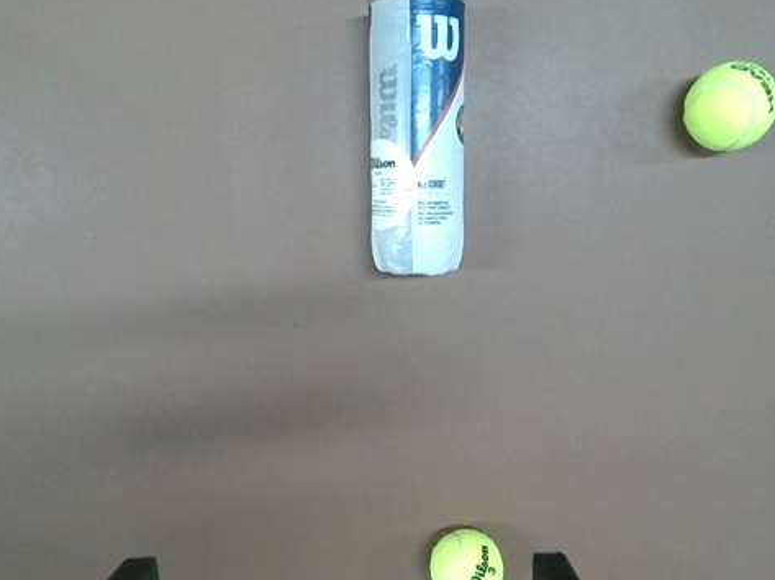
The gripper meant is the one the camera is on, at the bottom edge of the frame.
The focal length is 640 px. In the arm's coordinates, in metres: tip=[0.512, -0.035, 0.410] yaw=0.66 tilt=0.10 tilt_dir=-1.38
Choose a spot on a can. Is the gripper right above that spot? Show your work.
Can: at (415, 18)
Going straight down, the gripper lands at: (393, 305)
Gap right in the image ≈ 0.019 m
Gap up in the image ≈ 0.221 m
Image right, in the arm's axes = (cos(yaw), sin(yaw)) = (cos(0.66), sin(0.66)) = (0.790, 0.613)
Image up, in the arm's axes = (-sin(yaw), cos(yaw)) = (-0.613, 0.790)
Move = gap right · image right + gap up · image up = 0.019 · (0.790, 0.613) + 0.221 · (-0.613, 0.790) = (-0.120, 0.186) m
Target = tip + move = (0.512, -0.035) + (-0.120, 0.186) = (0.392, 0.151) m
Distance to move = √((-0.120)² + 0.186²) = 0.221 m
Lined up (within 0.02 m)? 0.221 ≥ 0.02, so no
